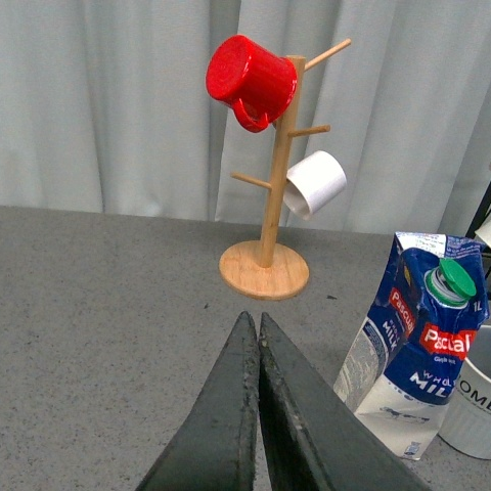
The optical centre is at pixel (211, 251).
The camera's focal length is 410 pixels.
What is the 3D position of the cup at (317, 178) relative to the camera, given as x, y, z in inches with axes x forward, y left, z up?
(19.9, -5.2, 3.6)
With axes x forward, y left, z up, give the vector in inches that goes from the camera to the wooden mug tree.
(22.8, -3.0, -1.0)
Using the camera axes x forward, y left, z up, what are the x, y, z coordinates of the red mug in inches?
(15.5, -1.6, 6.5)
